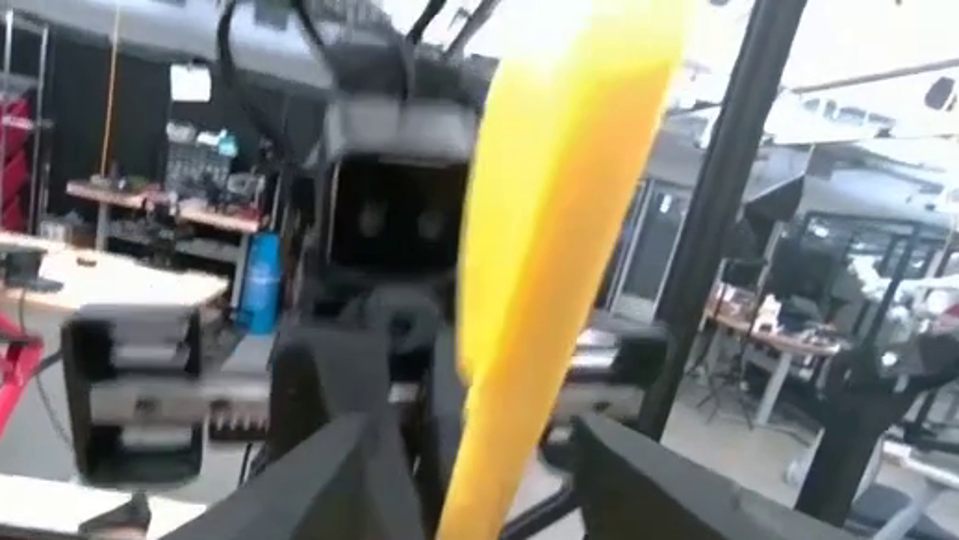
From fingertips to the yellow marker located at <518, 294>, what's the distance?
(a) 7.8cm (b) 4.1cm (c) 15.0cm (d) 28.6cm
(b) 4.1cm
